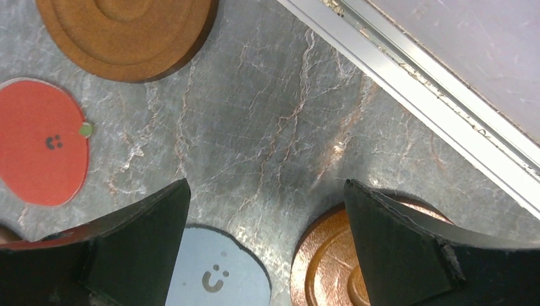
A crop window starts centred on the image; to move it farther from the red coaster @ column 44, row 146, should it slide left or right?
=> Right.
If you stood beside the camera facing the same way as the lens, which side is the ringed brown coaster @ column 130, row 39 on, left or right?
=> Left.
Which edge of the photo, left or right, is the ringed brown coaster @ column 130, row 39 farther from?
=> Right.
